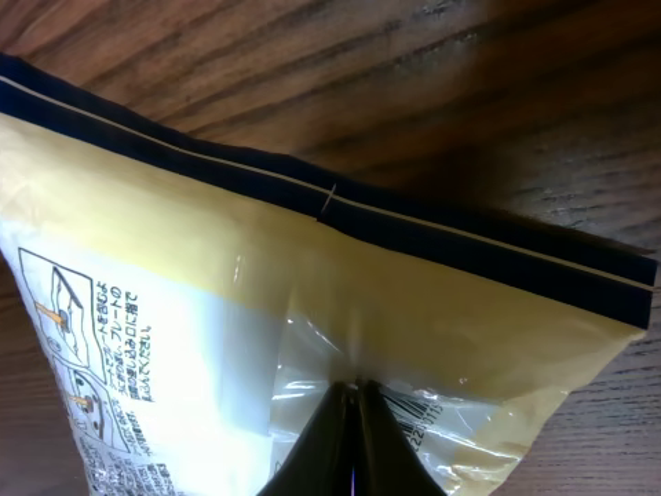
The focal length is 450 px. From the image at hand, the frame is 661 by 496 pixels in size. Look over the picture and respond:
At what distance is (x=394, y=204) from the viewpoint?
88 mm

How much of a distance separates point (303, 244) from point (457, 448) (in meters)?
0.061

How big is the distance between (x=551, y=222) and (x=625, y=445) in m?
0.067

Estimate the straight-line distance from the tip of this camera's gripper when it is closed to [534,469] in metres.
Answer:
0.065

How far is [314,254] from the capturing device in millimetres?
94

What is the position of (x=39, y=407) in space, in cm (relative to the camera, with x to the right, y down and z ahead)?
(-12.7, 7.0, 20.0)

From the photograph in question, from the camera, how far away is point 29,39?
94 mm

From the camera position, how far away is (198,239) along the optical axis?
102mm

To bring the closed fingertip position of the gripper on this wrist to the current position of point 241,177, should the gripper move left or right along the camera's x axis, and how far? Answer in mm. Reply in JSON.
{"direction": "left", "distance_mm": 23}

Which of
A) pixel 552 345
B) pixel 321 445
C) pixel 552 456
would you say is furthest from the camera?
pixel 552 456

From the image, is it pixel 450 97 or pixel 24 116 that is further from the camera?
pixel 24 116

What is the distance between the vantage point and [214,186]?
0.312 feet

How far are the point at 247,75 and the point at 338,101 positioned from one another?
0.70 inches

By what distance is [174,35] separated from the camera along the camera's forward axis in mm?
83

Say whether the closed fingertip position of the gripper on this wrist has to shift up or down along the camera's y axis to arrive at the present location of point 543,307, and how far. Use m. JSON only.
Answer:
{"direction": "up", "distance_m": 0.023}

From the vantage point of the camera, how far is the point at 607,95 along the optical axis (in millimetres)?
66

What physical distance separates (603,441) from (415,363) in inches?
2.18

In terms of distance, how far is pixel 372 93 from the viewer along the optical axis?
77 mm

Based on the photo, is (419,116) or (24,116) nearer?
(419,116)

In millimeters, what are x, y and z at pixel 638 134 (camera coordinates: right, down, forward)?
(49, -18, 68)

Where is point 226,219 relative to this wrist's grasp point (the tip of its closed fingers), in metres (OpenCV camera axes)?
(-0.027, -0.041, 0.003)

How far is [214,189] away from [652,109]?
0.262 ft

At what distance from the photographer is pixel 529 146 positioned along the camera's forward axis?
7.4 cm

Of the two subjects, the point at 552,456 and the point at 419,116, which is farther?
the point at 552,456

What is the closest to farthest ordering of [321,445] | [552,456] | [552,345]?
[321,445] → [552,345] → [552,456]

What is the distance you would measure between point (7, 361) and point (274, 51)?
17.8 centimetres

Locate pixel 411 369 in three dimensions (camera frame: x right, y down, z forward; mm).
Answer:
(18, 27, 98)
